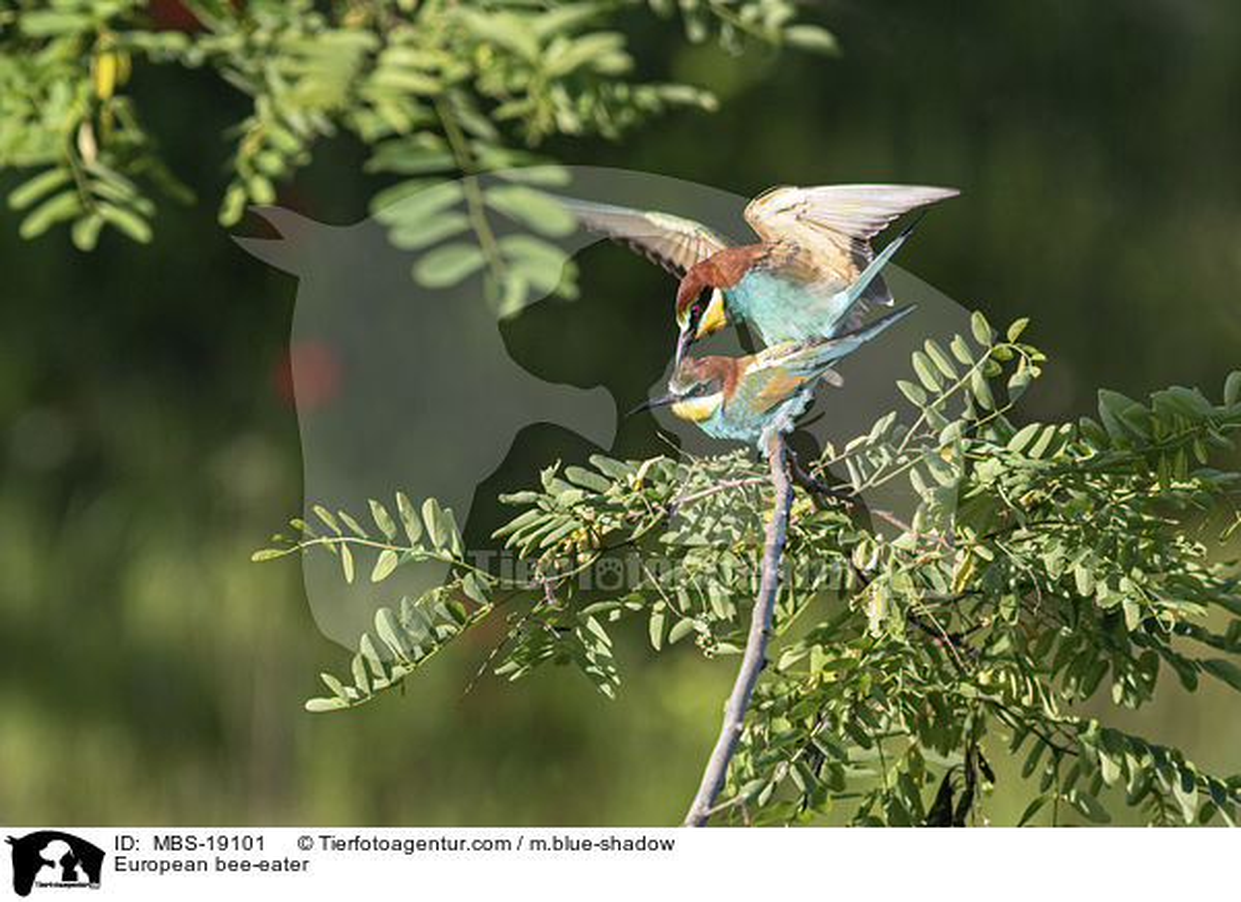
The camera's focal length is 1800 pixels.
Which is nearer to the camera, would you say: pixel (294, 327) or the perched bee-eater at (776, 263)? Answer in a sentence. Out of pixel (294, 327) and the perched bee-eater at (776, 263), closest to the camera is the perched bee-eater at (776, 263).
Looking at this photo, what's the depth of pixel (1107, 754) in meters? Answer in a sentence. Seen from the camera, pixel (1107, 754) lies at a depth of 1.57 m.
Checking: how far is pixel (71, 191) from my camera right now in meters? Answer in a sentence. Measured from the camera, pixel (71, 191) is 1.27 m away.
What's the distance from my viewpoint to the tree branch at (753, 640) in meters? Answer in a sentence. Judging by eye, the tree branch at (753, 640) is 1.39 m from the camera.
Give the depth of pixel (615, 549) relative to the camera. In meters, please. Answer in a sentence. Seen from the camera, pixel (615, 549) lies at a depth of 1.62 m.
